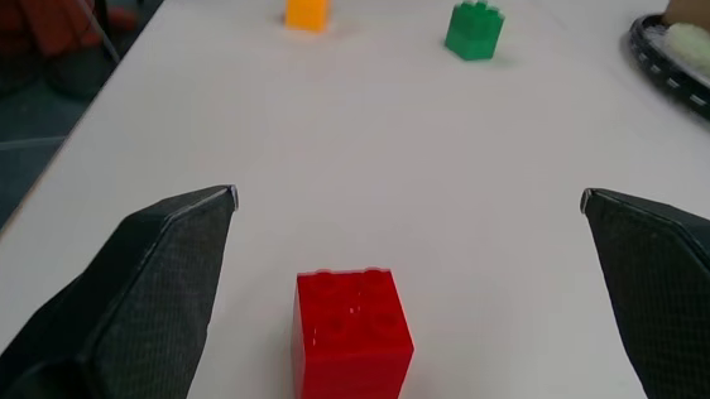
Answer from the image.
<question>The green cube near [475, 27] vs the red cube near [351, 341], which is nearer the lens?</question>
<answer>The red cube.</answer>
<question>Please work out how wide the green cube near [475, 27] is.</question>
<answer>~4.1 centimeters.</answer>
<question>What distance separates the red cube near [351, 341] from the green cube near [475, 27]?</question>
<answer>~30.8 centimeters.</answer>
